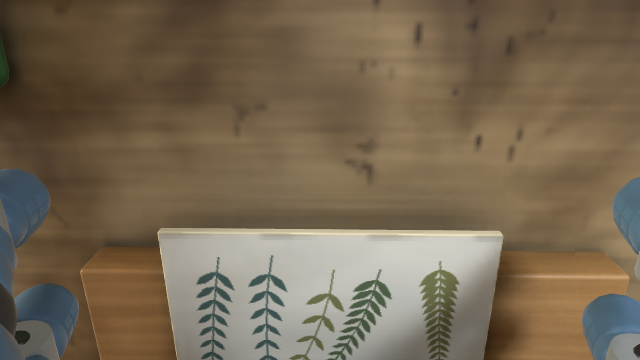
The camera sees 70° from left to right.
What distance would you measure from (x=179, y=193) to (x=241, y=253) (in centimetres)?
4.1

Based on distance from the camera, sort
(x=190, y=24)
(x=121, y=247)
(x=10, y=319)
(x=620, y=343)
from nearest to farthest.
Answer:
(x=10, y=319)
(x=620, y=343)
(x=190, y=24)
(x=121, y=247)

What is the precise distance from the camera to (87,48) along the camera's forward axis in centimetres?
17.0

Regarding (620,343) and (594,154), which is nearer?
(620,343)

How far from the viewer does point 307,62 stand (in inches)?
6.68

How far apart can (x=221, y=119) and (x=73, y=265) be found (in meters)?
0.100

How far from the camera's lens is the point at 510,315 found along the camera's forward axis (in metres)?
0.185

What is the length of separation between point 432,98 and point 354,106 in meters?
0.030

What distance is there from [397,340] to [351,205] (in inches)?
2.30

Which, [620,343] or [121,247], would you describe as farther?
[121,247]

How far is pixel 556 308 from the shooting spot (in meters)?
0.184

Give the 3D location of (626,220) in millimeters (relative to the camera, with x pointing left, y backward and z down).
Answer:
(-75, -111, 10)

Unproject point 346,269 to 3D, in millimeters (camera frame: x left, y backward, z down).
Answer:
(-10, -174, 34)

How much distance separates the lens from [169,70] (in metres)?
0.172

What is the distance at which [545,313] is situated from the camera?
185 mm

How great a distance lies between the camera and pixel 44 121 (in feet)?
0.594

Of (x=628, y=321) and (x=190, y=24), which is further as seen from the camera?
(x=190, y=24)

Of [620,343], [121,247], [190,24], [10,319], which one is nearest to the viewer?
[10,319]

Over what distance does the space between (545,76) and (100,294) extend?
195 mm

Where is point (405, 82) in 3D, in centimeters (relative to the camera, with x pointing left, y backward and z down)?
(-3.2, -17.2, -3.7)

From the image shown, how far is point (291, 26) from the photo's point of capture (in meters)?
0.165

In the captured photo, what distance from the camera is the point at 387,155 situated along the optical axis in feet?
0.599

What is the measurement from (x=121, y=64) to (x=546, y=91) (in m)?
0.161
